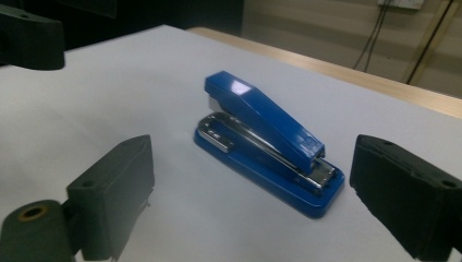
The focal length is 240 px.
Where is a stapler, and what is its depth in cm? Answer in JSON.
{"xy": [251, 134], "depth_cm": 19.4}
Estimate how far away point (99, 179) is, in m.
0.063
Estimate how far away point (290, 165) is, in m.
0.175
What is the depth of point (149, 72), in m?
0.343
